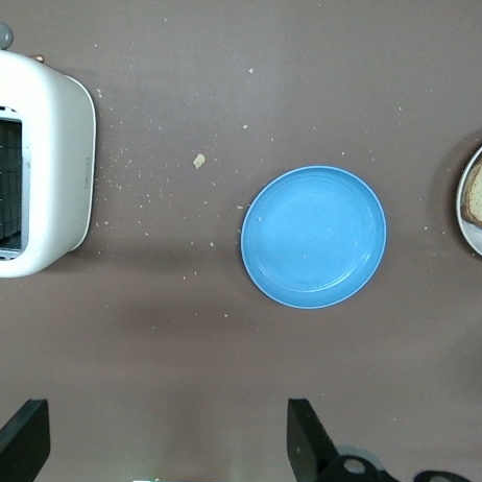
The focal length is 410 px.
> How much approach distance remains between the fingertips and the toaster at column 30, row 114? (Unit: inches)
9.0 in
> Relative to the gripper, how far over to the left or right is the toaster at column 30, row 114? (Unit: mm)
left by 145 mm
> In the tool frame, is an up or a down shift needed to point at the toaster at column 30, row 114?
up
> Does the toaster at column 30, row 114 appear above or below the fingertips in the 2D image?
above
